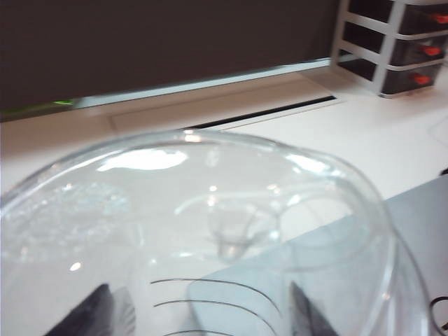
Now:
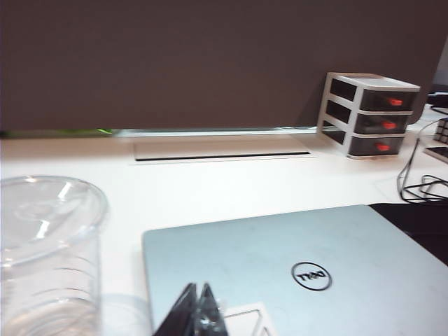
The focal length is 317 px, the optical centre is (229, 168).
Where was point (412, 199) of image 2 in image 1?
out of view
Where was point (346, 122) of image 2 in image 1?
[378, 51]
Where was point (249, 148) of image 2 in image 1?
[259, 100]
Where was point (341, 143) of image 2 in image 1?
[370, 78]
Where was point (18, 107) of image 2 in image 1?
out of view
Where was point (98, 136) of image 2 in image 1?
[55, 111]
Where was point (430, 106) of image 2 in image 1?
hidden
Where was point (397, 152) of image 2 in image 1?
[432, 83]
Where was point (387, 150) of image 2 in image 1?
[426, 82]
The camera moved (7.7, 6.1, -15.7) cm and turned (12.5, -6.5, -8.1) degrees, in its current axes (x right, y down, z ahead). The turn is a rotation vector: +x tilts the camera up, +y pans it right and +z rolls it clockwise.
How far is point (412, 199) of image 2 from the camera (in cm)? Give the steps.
Match in image 1: out of view, so can't triangulate
Depth by eye: about 53.7 cm
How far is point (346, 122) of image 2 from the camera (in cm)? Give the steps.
Match in image 1: (378, 51)
Lens distortion: small
Corrected for the turn = (378, 51) rotated by (-12.5, 6.5, 8.1) degrees = (427, 144)
Disparity in x = 427 - 346 = 81 px
Pixels from centre = 427 - 229 = 198 px
Depth = (focal length * move right - pixels from centre * move ahead) / disparity = (317 * 7.7 - 198 * (-15.7)) / 81 = (2440.9 - (-3108.6)) / 81 = 5549.5 / 81 = 68.5 cm
